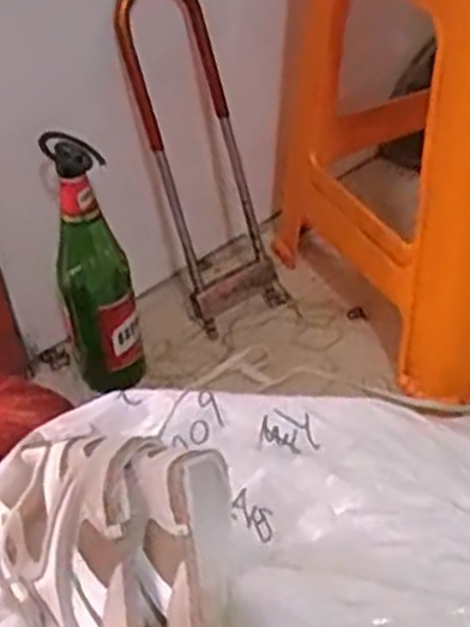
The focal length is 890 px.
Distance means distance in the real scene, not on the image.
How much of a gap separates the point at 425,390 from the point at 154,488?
1.482ft

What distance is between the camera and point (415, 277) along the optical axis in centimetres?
88.7

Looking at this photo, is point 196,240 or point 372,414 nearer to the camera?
point 372,414

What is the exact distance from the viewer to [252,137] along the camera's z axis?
4.763 feet

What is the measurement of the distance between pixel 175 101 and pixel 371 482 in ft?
1.715

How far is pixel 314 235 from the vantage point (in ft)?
3.693

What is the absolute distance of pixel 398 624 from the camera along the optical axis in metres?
0.643

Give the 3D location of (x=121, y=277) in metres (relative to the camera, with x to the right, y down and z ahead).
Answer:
(-0.112, -0.035, 0.910)

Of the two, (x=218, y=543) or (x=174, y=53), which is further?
(x=174, y=53)

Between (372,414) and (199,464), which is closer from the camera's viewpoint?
(199,464)

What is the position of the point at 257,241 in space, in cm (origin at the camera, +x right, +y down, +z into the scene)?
(2.7, -8.3, 103.7)

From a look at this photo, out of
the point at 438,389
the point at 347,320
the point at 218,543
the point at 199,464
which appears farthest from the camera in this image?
the point at 347,320

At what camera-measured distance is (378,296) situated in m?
1.023

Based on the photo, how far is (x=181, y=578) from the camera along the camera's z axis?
529 mm

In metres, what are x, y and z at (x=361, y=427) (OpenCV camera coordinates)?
(0.108, 0.097, 0.754)

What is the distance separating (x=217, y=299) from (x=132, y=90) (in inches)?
9.89

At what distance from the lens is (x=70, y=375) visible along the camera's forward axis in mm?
970

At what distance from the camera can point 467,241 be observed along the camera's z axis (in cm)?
85.4

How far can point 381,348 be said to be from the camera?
101.1cm

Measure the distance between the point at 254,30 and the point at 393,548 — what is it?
33.11 inches

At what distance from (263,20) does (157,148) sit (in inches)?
12.28

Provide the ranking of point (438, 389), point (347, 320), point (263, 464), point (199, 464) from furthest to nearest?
point (347, 320) → point (438, 389) → point (263, 464) → point (199, 464)

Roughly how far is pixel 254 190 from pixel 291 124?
11.81 inches
